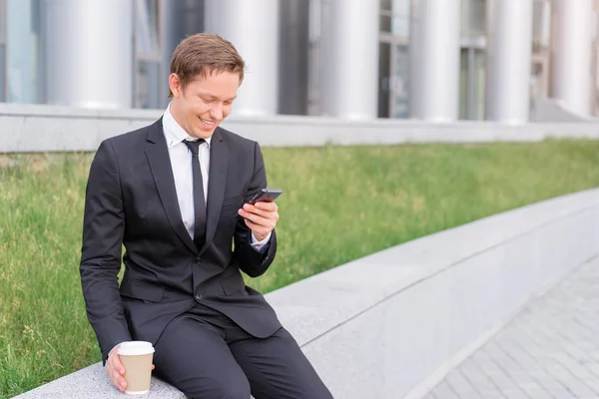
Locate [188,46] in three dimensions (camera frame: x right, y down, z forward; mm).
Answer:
(-346, -476, 2801)

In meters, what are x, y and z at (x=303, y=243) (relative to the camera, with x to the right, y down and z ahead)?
(0.03, 0.34, 6.88)

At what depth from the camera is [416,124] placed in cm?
1700

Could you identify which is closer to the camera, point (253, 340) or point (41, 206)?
point (253, 340)

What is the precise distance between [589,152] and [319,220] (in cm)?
1135

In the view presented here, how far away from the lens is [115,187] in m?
2.89

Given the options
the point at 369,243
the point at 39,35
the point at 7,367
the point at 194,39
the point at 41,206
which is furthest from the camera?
the point at 39,35

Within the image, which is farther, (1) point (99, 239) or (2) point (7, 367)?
(2) point (7, 367)

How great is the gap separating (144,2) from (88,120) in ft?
33.6

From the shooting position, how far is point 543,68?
117 ft

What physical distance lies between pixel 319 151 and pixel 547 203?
2.96 metres

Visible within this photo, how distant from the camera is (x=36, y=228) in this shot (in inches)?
202

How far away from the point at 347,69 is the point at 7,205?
1145cm

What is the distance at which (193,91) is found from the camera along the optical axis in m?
2.82

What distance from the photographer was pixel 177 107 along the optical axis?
294 cm

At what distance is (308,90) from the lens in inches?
947

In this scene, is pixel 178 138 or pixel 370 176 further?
pixel 370 176

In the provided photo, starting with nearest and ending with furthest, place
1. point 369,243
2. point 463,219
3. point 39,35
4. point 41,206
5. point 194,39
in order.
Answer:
point 194,39
point 41,206
point 369,243
point 463,219
point 39,35

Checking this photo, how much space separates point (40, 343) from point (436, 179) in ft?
26.0

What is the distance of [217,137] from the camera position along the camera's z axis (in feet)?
10.1

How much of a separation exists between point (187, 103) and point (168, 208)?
13.8 inches

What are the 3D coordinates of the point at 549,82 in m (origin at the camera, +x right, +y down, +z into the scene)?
(9.29, -4.36, 33.47)

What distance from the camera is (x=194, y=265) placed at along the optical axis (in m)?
3.00
